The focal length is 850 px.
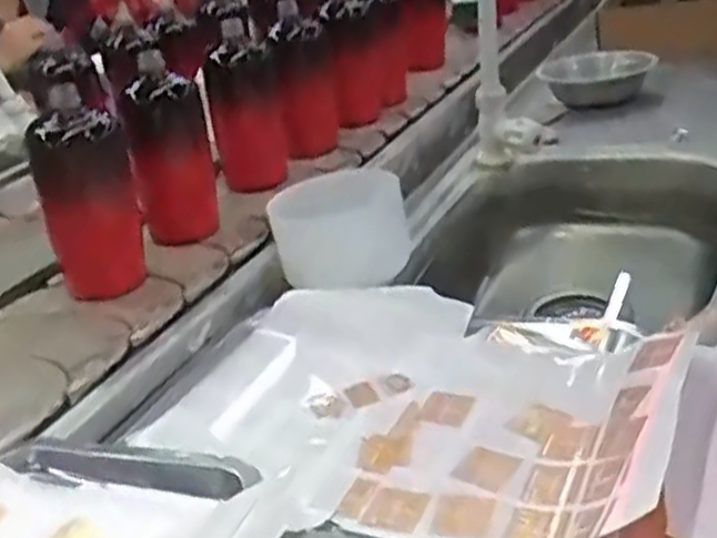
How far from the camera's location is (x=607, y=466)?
48.6cm

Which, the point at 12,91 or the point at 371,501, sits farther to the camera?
the point at 12,91

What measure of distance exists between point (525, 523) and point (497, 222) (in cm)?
67.2

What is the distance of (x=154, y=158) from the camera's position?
2.867ft

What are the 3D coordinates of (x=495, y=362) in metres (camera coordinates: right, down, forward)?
(0.106, 0.072, 0.658)

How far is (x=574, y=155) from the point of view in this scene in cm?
110.9

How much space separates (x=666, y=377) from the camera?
1.810 ft

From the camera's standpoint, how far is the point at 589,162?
1092 millimetres

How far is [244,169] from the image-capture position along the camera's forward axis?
1.06 meters

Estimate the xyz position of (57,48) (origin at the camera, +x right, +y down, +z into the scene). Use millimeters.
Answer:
(-376, -276, 1063)

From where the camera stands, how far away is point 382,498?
1.707 feet

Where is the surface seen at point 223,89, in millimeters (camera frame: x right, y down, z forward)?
(-159, -212, 1007)

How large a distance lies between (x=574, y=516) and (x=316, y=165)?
70.5 cm

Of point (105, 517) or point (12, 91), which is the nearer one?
point (105, 517)

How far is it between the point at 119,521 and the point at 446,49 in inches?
47.70

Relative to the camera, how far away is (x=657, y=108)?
1.35 metres

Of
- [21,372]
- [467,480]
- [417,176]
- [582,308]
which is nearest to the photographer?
[467,480]

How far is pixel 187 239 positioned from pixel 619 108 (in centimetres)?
80.7

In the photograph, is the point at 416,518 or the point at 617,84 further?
the point at 617,84

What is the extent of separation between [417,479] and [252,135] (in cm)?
61.6

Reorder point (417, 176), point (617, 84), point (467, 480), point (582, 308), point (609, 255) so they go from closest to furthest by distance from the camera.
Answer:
point (467, 480)
point (582, 308)
point (609, 255)
point (417, 176)
point (617, 84)

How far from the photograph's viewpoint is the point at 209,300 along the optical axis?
0.76 m

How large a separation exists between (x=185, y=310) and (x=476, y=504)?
0.35 meters
